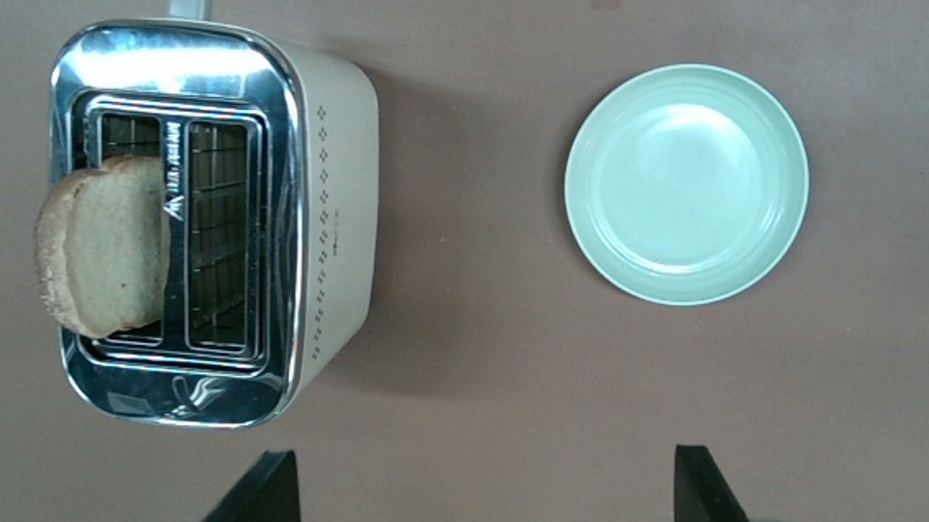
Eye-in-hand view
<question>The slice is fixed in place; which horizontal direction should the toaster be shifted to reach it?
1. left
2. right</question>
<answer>1</answer>
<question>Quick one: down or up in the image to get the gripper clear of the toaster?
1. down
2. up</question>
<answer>1</answer>
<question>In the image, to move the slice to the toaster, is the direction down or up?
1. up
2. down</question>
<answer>1</answer>
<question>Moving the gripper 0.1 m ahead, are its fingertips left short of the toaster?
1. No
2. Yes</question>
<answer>2</answer>
